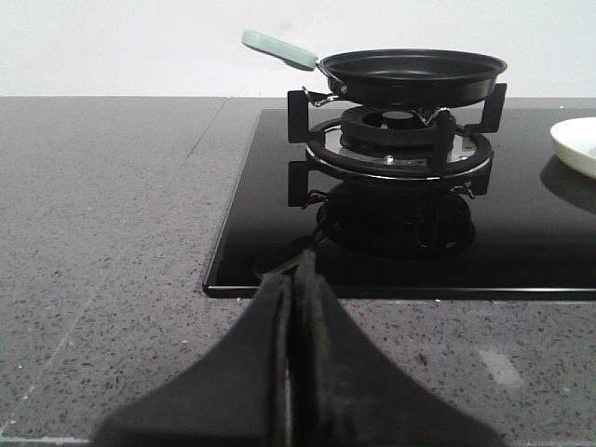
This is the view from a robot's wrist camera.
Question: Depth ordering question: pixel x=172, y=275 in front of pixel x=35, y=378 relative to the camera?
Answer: No.

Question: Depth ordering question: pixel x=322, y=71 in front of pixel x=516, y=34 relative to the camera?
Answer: Yes.

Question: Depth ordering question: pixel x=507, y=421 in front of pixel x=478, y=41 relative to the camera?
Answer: Yes.

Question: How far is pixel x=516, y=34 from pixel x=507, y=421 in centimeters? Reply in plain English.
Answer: The distance from pixel x=516, y=34 to pixel x=507, y=421 is 64.4 cm.

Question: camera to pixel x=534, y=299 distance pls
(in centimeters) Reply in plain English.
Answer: The distance from the camera to pixel x=534, y=299 is 25.0 cm.

